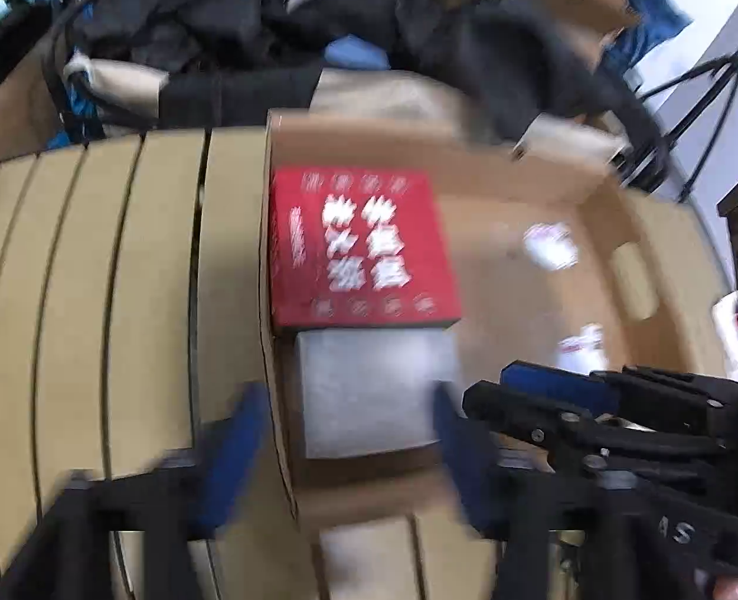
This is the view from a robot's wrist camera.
From the viewpoint of this shot, is the slatted wooden table seen at column 53, row 303 under 11 cm away?
Answer:
no
Okay, point column 345, row 174 versus the container seen at column 372, row 393: which one's closer to the camera?
Answer:
the container seen at column 372, row 393
Work out how far point column 352, row 3 is from the camera's viewpoint.
Answer:
40.1 cm
